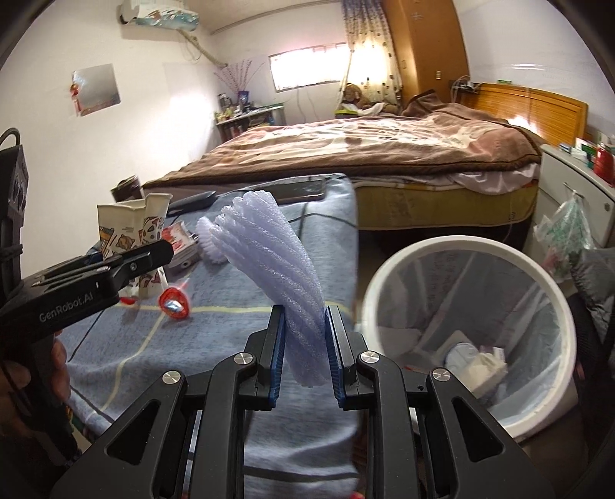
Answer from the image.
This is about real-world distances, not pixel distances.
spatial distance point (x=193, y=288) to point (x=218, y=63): 317.3 cm.
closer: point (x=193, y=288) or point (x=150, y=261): Point (x=150, y=261).
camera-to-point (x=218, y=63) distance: 209.5 cm.
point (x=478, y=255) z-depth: 23.8 cm.
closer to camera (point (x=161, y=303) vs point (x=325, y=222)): Point (x=161, y=303).
